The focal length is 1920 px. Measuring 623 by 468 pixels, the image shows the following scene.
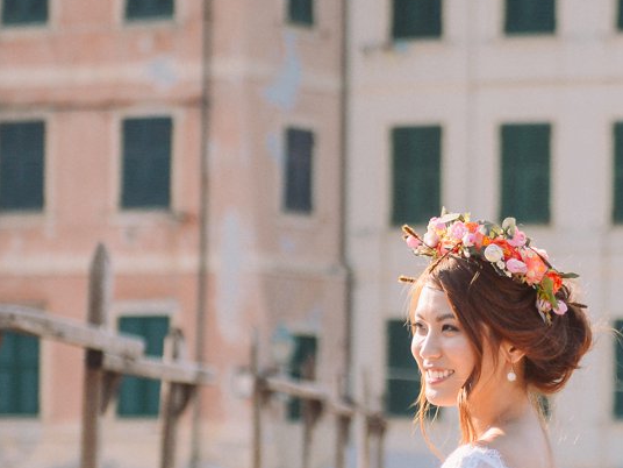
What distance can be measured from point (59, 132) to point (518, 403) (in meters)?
28.1

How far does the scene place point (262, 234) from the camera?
97.6ft

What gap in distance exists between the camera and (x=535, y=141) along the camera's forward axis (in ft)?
98.4

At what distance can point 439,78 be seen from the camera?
99.8 ft

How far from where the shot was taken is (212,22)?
30.2m

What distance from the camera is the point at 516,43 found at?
30.1m

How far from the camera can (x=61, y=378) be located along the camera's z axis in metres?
30.3

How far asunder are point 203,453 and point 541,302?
26043mm

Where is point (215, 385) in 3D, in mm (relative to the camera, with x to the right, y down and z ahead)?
(-1446, 2297, 29216)

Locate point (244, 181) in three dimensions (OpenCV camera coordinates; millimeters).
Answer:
(-1016, -807, 29807)

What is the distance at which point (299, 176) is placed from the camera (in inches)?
1195

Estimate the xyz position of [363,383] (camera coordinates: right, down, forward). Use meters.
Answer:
(0.59, 1.71, 22.02)

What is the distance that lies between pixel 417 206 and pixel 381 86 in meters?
1.98

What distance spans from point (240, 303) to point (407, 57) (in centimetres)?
474

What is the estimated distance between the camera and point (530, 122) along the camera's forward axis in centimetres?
3002

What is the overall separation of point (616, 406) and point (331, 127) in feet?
20.8

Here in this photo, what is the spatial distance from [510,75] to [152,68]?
561 cm

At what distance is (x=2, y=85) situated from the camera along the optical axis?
31571 millimetres
